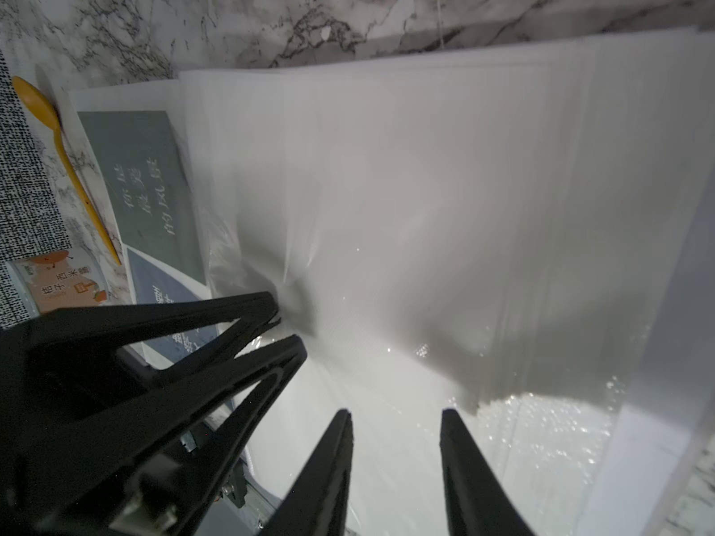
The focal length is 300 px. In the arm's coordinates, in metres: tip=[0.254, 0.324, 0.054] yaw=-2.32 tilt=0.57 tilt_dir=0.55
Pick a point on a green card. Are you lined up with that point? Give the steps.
Green card: at (133, 144)
Spot straight below the gripper: (443, 369)
Gap right in the image ≈ -0.225 m
Gap up in the image ≈ 0.083 m
Image right, in the arm's axes = (cos(yaw), sin(yaw)) = (cos(-2.32), sin(-2.32)) = (-0.681, -0.732)
Image up, in the arm's axes = (-sin(yaw), cos(yaw)) = (0.732, -0.681)
Move = gap right × image right + gap up × image up = -0.225 × (-0.681, -0.732) + 0.083 × (0.732, -0.681) = (0.214, 0.108) m
Goal = tip + move = (0.254, 0.324) + (0.214, 0.108) = (0.468, 0.432) m
Distance to move = √(0.214² + 0.108²) = 0.240 m
Lined up (within 0.02 m)? 0.240 ≥ 0.02, so no
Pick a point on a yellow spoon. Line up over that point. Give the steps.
Yellow spoon: at (44, 108)
Spot straight below the gripper: (443, 369)
Gap right in the image ≈ -0.416 m
Gap up in the image ≈ 0.116 m
Image right, in the arm's axes = (cos(yaw), sin(yaw)) = (cos(-2.32), sin(-2.32)) = (-0.681, -0.732)
Image up, in the arm's axes = (-sin(yaw), cos(yaw)) = (0.732, -0.681)
Move = gap right × image right + gap up × image up = -0.416 × (-0.681, -0.732) + 0.116 × (0.732, -0.681) = (0.368, 0.226) m
Goal = tip + move = (0.254, 0.324) + (0.368, 0.226) = (0.622, 0.550) m
Distance to move = √(0.368² + 0.226²) = 0.432 m
Lined up already (within 0.02 m)? 0.432 ≥ 0.02, so no
